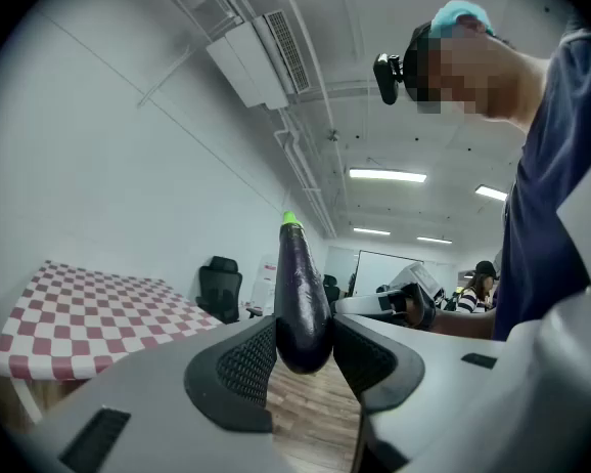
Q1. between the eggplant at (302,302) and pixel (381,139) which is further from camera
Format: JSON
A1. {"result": "pixel (381,139)"}

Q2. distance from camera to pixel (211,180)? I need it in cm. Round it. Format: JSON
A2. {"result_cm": 154}

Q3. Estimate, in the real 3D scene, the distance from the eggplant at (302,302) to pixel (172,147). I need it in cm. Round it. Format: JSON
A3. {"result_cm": 170}

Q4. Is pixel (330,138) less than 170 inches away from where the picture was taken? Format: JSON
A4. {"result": true}

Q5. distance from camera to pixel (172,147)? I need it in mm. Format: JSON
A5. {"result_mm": 1078}

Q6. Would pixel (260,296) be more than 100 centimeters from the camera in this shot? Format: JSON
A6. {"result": true}

